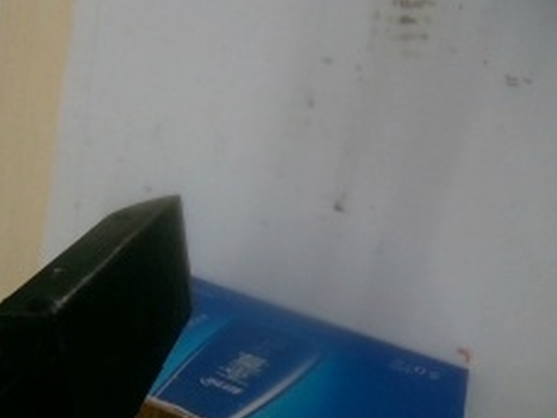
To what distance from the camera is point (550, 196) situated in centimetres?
32.3

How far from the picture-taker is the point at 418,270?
1.185 ft

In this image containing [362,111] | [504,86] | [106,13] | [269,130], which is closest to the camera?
[504,86]

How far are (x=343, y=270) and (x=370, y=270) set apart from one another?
0.065ft

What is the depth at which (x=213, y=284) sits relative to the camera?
0.42 meters

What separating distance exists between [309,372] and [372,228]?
112 mm

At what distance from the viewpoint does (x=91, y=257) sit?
0.266 ft

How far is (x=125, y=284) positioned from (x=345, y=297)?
0.31 m

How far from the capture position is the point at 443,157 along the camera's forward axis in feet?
1.14

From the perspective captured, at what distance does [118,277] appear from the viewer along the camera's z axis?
0.08 m

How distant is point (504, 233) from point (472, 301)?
52 mm

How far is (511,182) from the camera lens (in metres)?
0.33

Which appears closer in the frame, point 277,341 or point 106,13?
point 277,341

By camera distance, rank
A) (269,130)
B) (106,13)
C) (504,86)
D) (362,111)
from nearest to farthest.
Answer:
1. (504,86)
2. (362,111)
3. (269,130)
4. (106,13)

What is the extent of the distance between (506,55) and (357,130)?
0.11 m

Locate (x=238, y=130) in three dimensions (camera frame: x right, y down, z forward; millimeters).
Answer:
(-28, -58, 403)

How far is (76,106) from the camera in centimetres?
45.5

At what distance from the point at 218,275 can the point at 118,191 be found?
0.353 ft

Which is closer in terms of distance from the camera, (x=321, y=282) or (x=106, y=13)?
(x=321, y=282)

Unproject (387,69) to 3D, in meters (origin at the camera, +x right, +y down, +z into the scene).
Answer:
(0.074, -0.095, 0.354)

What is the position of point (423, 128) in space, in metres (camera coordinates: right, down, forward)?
(0.099, -0.055, 0.350)

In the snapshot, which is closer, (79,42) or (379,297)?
(379,297)

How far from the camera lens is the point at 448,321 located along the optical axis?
357 millimetres
